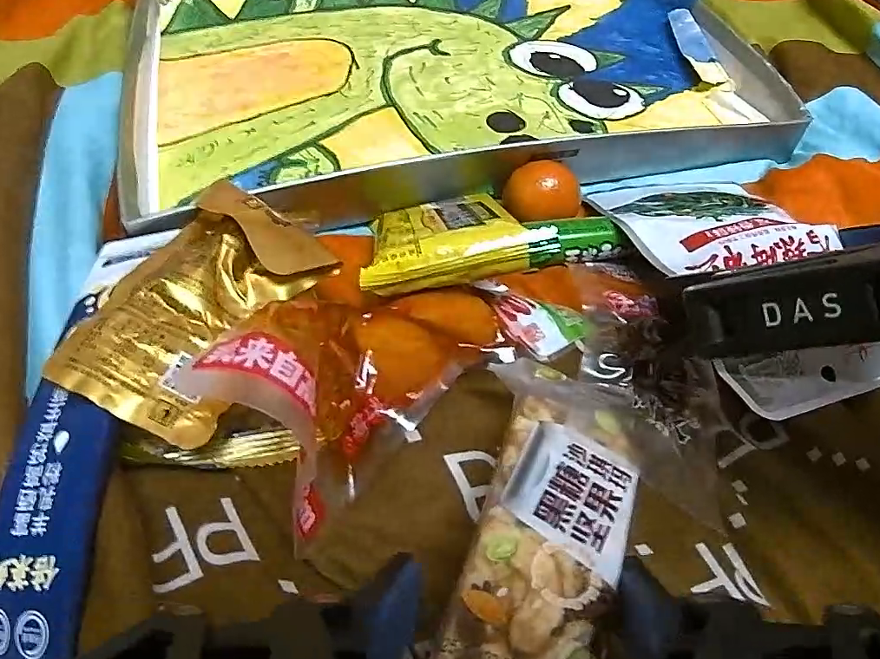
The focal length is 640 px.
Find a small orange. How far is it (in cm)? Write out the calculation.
Location: (541, 189)
Edge pixels: (500, 195), (579, 186)
Span in the image = sqrt((579 - 500)**2 + (195 - 186)**2) = 80 px
Real span ~ 3.4 cm
Distance from the camera = focal length * real span / span in the image = 640 * 3.4 / 80 = 27.2 cm
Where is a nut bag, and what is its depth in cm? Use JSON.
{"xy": [543, 577], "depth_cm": 13.7}
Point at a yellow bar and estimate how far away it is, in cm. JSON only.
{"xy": [452, 244], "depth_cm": 18.8}
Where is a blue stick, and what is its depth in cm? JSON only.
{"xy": [40, 534], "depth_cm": 12.9}
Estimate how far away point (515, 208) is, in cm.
26.2
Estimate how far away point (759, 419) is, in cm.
21.2
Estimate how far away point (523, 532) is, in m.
0.142
